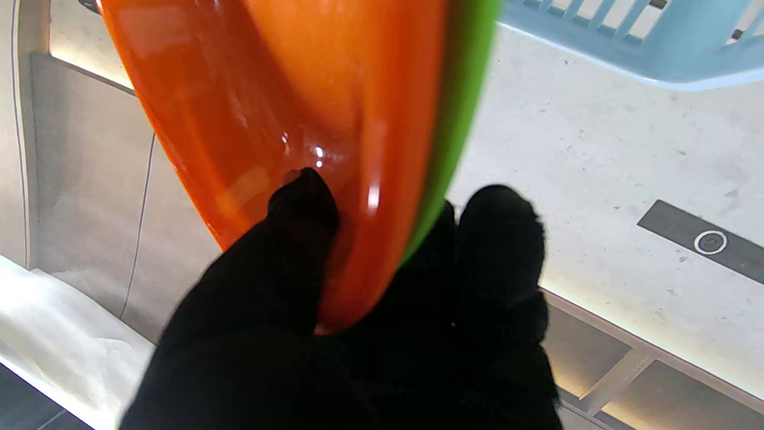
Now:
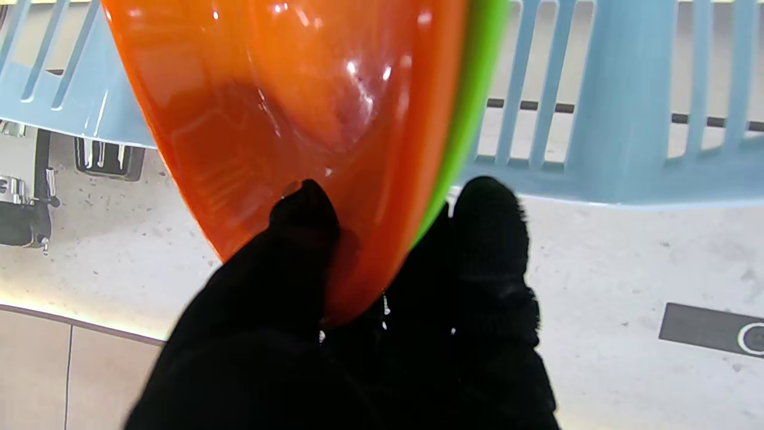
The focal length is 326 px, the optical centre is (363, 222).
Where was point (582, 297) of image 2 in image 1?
[594, 179]
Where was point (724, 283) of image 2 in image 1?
[709, 196]
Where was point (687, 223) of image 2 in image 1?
[709, 139]
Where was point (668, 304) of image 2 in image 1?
[657, 201]
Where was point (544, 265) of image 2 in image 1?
[577, 146]
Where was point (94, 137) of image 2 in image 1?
out of view
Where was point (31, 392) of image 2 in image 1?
[117, 151]
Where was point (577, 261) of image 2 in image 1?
[604, 149]
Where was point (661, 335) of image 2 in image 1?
[639, 223]
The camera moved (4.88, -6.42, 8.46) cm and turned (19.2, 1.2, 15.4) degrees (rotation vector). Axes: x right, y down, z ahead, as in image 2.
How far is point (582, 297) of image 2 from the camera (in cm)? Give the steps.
Match in image 1: (594, 179)
Lens distortion: small
With the camera's turn undone = (594, 179) rotated by (-19.2, -1.2, -15.4) degrees = (575, 230)
Shift in y = 230 - 297 = -67 px
Pixels from centre = 230 - 222 = 8 px
Depth = (focal length × move down - pixels from centre × move ahead) / shift = (326 × (-6.42) - 8 × 8.46) / (-67) = (-2092.92 - 67.68) / (-67) = -2160.6 / (-67) = 32.2 cm
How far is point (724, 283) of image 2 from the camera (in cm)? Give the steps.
Match in image 1: (709, 196)
Lens distortion: too large to triangulate
Estimated depth ≈ 28.6 cm
